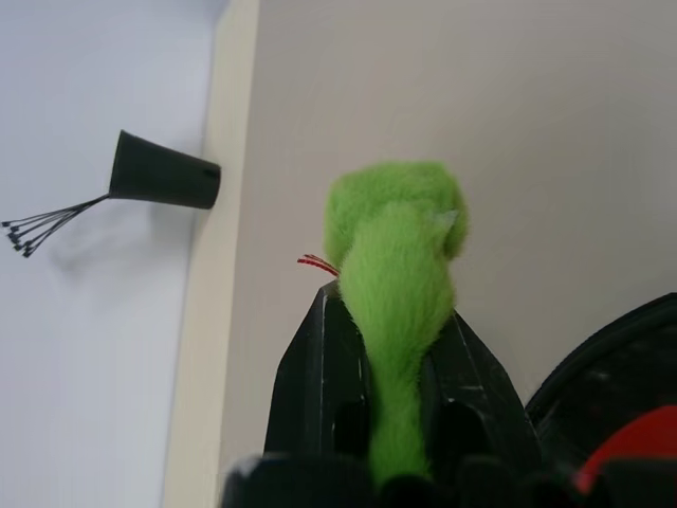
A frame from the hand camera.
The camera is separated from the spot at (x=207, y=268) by 0.485m.
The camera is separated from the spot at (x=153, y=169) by 0.411m.
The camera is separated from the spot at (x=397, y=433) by 0.060m.
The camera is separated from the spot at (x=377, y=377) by 0.063m.
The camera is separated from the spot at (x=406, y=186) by 0.083m.
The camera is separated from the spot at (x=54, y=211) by 0.474m.
